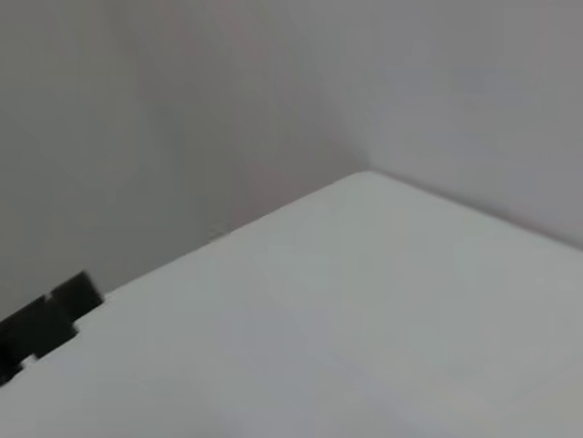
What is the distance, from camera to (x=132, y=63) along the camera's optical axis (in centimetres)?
112.6

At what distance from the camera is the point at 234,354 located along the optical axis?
2.054 feet

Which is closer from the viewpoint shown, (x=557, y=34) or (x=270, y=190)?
(x=557, y=34)

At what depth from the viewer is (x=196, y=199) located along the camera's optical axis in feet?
4.00

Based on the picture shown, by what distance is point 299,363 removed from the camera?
23.12 inches

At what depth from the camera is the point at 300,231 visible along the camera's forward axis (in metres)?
0.77

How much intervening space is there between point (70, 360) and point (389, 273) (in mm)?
259

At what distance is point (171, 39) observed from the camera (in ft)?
3.69

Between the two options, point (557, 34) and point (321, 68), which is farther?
point (321, 68)

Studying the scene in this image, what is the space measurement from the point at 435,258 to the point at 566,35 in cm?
20.2

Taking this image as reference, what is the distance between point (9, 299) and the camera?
114.2cm

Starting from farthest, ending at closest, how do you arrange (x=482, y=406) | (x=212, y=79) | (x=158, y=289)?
(x=212, y=79), (x=158, y=289), (x=482, y=406)

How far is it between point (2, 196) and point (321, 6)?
1.751 ft

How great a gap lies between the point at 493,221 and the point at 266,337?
0.650 ft

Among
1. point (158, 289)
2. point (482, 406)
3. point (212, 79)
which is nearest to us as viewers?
point (482, 406)

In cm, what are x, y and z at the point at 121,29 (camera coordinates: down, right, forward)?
(-23.5, -21.1, 110.7)

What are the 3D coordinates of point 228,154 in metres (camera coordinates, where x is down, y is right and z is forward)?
(-0.084, -0.082, 1.146)

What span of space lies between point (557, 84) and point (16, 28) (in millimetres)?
717

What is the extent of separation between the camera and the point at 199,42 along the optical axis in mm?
1045

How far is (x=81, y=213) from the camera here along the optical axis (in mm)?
1150

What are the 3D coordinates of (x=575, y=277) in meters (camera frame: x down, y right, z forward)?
(0.039, 0.187, 0.572)

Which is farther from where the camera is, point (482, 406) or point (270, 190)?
point (270, 190)

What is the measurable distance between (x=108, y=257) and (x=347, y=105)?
0.50 meters
